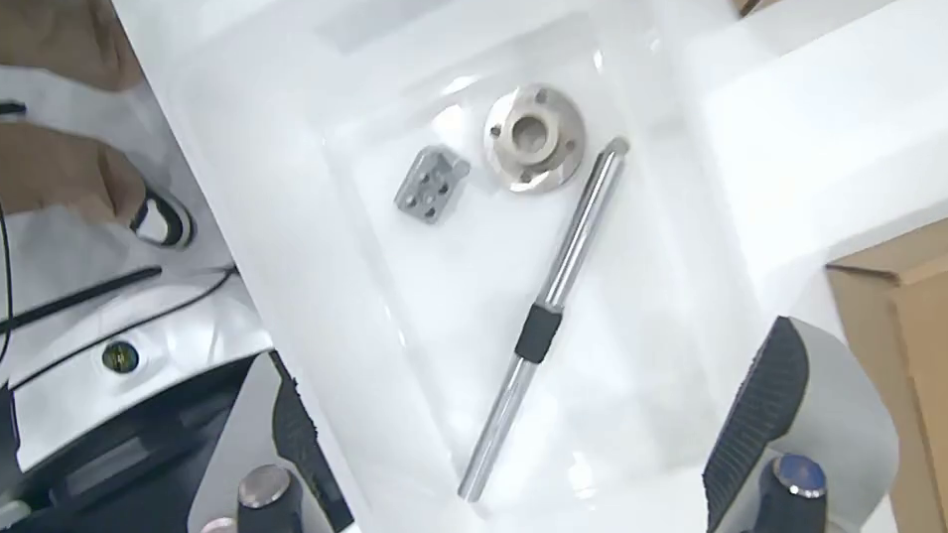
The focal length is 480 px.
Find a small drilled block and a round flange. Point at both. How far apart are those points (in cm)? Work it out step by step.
Small drilled block: at (430, 187), depth: about 27.5 cm
Round flange: at (529, 140), depth: about 26.7 cm
Difference in the image plane: about 6.2 cm
Depth difference = 27.5 - 26.7 = 0.8 cm
Total distance = sqrt(difference in the image plane^2 + depth difference^2) = sqrt(6.2^2 + 0.8^2) = 6.3 cm
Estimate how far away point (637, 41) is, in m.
0.254
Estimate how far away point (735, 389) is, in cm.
28.7
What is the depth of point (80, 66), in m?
0.834
